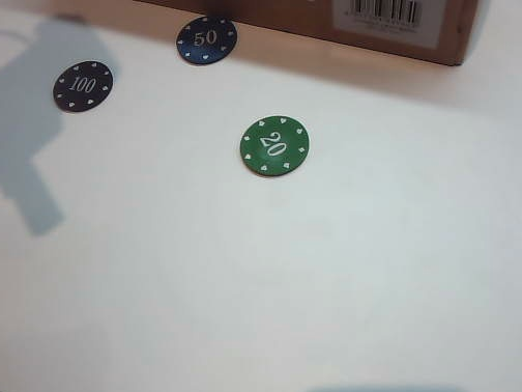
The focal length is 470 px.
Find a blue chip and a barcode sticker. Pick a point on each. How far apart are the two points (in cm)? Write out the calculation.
Blue chip: pixel (205, 40), depth ≈ 30.0 cm
Barcode sticker: pixel (405, 21), depth ≈ 25.3 cm
Gap in the image plane ≈ 11.4 cm
Depth gap = 30.0 − 25.3 = 4.7 cm
Total distance = √(gap in the image plane² + depth gap²) = √(11.4² + 4.7²) = 12.3 cm
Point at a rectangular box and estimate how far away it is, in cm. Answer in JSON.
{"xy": [429, 30], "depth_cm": 25.2}
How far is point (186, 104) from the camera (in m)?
0.28
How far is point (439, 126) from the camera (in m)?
0.25
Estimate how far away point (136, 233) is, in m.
0.25
